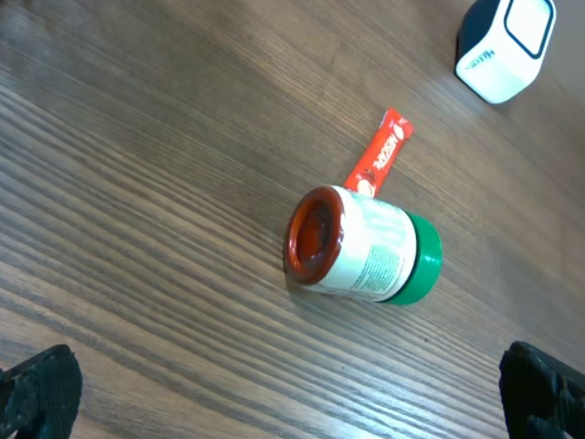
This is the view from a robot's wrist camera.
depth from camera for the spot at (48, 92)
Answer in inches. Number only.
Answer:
9.0
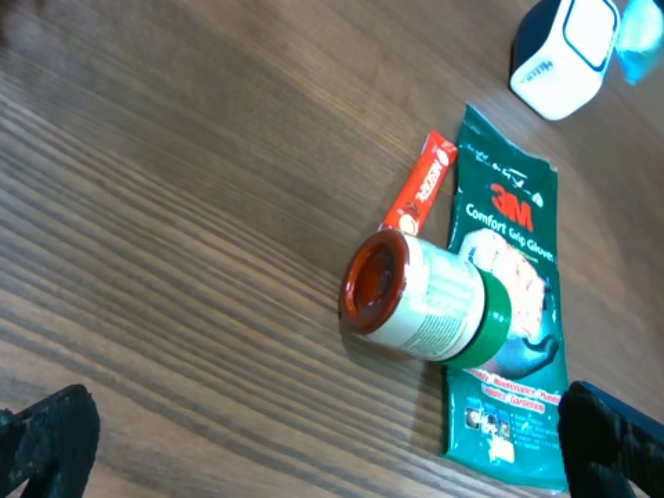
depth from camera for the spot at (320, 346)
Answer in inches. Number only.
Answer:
10.4
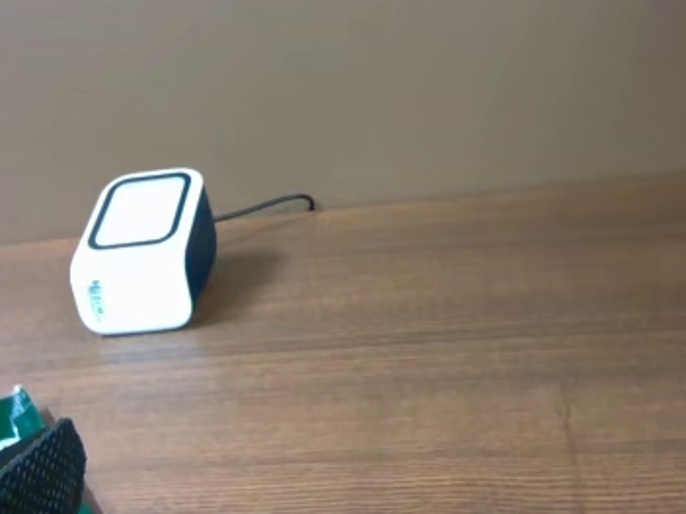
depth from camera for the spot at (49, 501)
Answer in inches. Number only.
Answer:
3.6
